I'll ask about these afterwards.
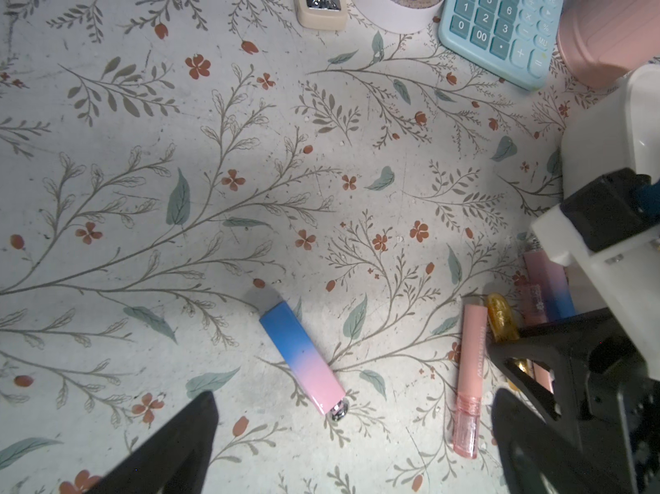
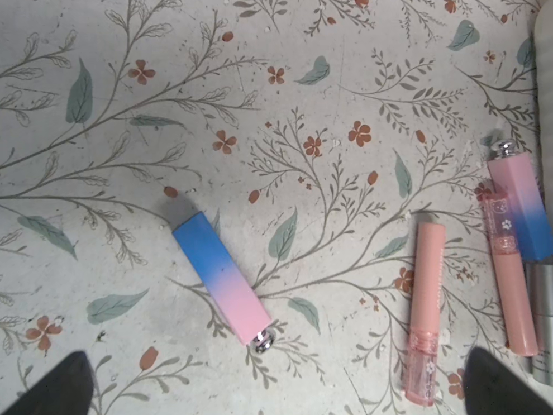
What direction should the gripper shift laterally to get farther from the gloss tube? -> left
